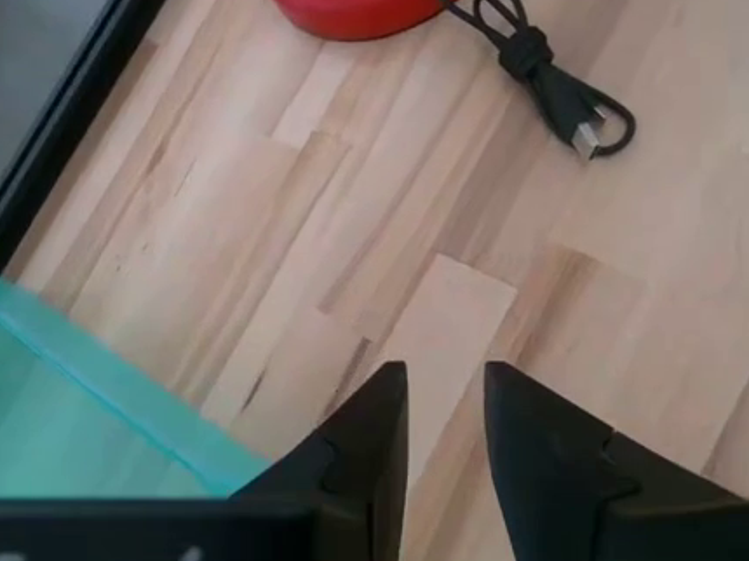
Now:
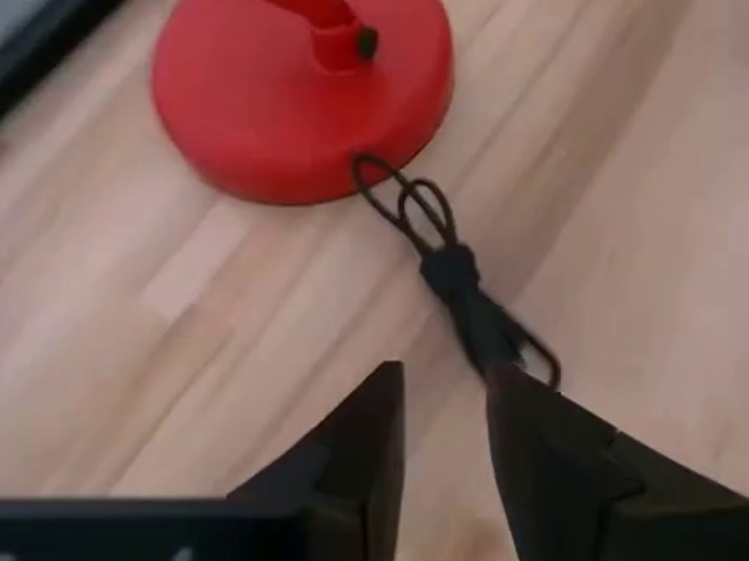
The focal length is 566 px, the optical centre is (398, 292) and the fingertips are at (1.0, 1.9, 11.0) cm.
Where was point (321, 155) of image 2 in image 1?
out of view
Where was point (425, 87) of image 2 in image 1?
out of view
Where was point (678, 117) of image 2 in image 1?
out of view
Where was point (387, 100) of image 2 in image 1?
out of view
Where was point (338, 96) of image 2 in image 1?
out of view
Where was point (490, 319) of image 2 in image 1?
[567, 87]
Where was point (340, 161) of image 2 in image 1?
out of view
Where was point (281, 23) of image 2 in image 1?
out of view
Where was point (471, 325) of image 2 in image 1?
[549, 96]
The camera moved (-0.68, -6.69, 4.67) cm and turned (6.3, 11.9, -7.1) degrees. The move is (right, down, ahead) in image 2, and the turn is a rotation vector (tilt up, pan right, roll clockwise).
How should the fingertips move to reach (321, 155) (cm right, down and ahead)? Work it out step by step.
In image 1: out of view, so can't triangulate
Depth by eye ≈ 24.0 cm
Right of the camera = (x − centre x) × depth ÷ focal length = (321 − 398) × 24.0 ÷ 566 = -3.3 cm
Down from the camera = (y − centre y) × depth ÷ focal length = (155 − 292) × 24.0 ÷ 566 = -5.8 cm
From the fingertips = (right, down, depth) − fingertips = (-3.3, -5.8, 24.0) − (1.0, 1.9, 11.0) = (-4.3, -7.7, 13.0) cm
If I closed now, would that point be between the fingertips? no
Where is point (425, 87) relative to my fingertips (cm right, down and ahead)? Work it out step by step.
In image 1: out of view, so can't triangulate
Depth by eye ≈ 25.0 cm
Right of the camera = (x − centre x) × depth ÷ focal length = (425 − 398) × 25.0 ÷ 566 = 1.2 cm
Down from the camera = (y − centre y) × depth ÷ focal length = (87 − 292) × 25.0 ÷ 566 = -9.1 cm
From the fingertips = (right, down, depth) − fingertips = (1.2, -9.1, 25.0) − (1.0, 1.9, 11.0) = (0.2, -11.0, 14.0) cm
If I closed now, would that point be between the fingertips? no
